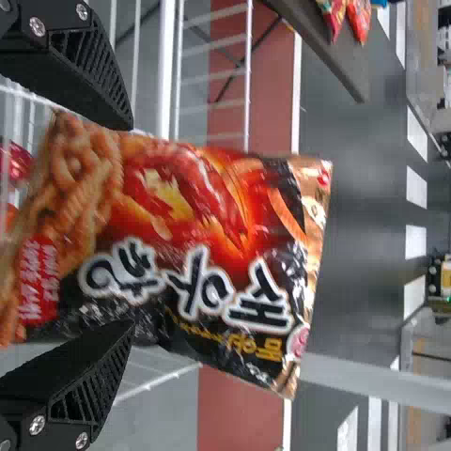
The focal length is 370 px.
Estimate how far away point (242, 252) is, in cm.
23.9
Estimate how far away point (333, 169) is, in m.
3.116
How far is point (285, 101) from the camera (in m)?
2.447
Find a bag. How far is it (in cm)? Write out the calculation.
Pixel: (194, 244)
Edge pixels: (140, 342), (173, 142)
Apparent span = √((173 - 140)² + (342 - 142)²) = 203 px
Actual span ≈ 13.3 cm
Distance from the camera = focal length · actual span / apparent span = 370 · 13.3 / 203 = 24.2 cm
